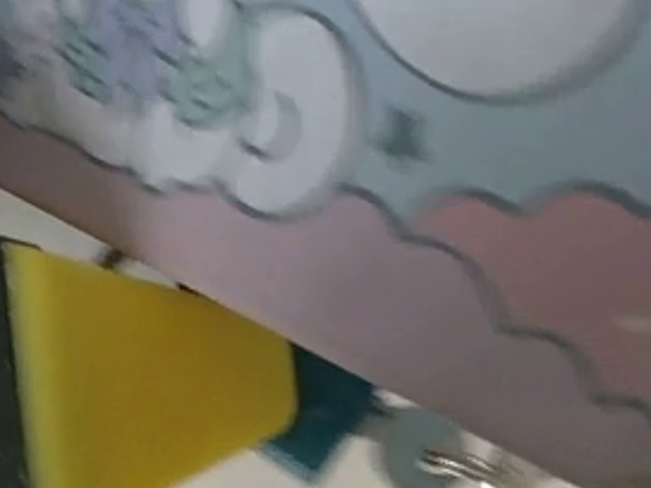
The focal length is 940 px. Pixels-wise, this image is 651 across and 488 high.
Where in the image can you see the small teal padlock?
(319,438)

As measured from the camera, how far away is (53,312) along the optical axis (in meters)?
0.103

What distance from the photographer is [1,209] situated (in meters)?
0.310

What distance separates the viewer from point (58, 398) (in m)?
0.101

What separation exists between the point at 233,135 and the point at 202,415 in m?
0.035

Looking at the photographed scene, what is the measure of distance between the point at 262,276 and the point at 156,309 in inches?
0.64

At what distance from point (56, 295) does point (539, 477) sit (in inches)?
3.78

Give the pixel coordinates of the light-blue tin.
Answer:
(554, 32)

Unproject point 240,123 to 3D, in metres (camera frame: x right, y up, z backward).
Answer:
(-0.010, 0.014, -0.108)

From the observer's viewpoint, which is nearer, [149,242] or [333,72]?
[333,72]

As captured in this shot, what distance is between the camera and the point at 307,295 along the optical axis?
0.101 metres

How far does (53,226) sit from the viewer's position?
0.283m

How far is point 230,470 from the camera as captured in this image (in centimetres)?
22.2

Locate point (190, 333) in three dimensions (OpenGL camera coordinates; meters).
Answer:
(-0.017, -0.011, -0.117)

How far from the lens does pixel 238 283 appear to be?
108 millimetres

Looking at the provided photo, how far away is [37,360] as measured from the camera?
101mm
